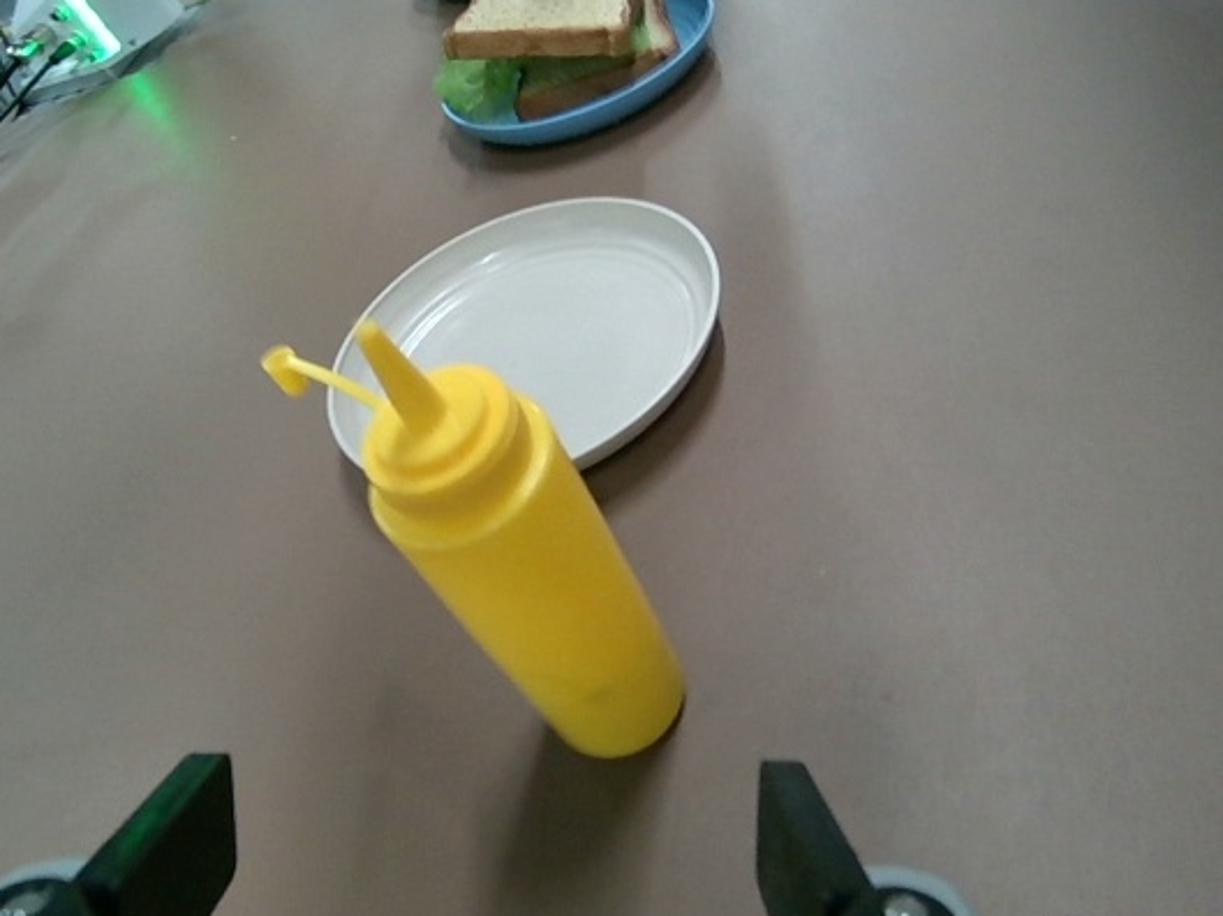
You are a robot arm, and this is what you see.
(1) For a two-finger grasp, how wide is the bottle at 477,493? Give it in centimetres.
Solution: Around 4.5 centimetres, I'd say.
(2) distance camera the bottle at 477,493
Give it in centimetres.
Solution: Close to 19.6 centimetres.
